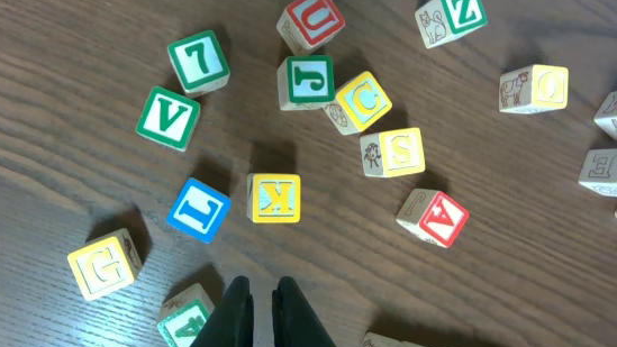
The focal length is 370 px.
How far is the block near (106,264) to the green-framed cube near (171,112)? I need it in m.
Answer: 0.096 meters.
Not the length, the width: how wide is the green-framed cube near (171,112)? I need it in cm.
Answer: 3.1 centimeters.
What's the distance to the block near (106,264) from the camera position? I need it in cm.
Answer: 21.1 centimeters.
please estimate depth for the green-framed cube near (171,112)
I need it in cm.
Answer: 21.6 centimeters.
